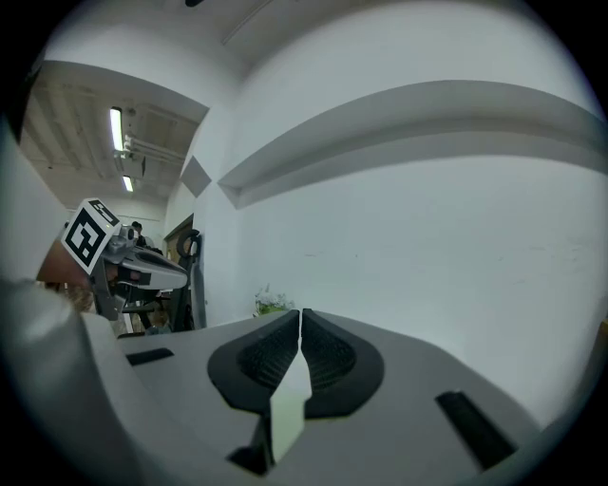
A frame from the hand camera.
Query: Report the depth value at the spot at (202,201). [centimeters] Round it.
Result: 83 centimeters.
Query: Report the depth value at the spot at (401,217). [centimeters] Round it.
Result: 37 centimeters.
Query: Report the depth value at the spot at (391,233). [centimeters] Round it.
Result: 39 centimeters.
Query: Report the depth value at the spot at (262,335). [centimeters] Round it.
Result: 6 centimeters.
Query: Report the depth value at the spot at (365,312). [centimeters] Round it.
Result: 41 centimeters.
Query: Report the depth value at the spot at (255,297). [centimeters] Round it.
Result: 71 centimeters.
